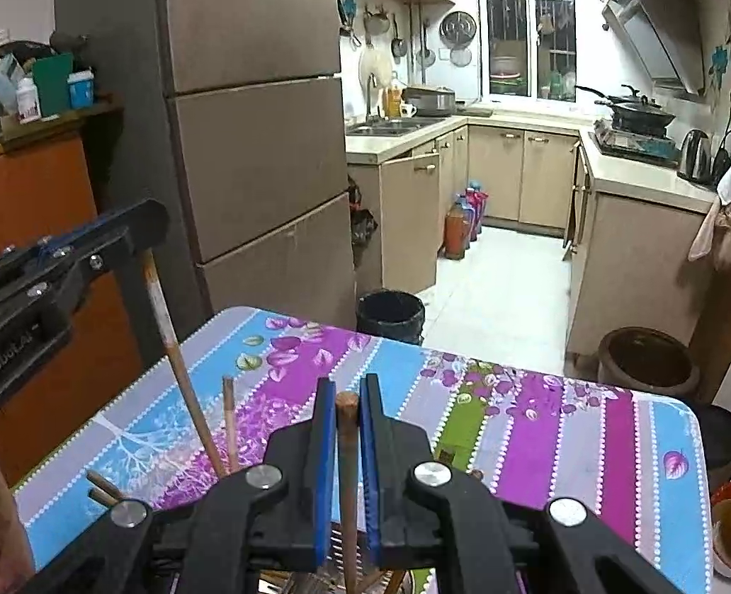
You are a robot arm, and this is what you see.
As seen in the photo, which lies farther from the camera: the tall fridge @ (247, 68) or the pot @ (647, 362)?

the pot

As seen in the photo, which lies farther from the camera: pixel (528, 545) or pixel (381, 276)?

pixel (381, 276)

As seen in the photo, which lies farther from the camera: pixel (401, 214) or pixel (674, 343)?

pixel (401, 214)

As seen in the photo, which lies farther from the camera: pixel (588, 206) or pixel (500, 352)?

pixel (500, 352)

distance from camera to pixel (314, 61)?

about 0.98 m

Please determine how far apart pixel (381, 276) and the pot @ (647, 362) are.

about 1.14 m

